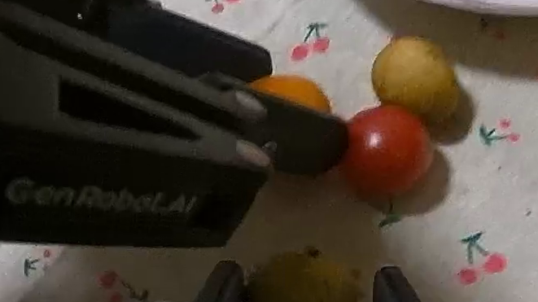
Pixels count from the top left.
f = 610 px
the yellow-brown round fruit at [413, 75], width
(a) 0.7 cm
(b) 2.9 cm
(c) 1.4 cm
(b) 2.9 cm
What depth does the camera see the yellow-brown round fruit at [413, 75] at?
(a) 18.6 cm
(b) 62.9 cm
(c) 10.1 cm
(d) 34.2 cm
(a) 18.6 cm
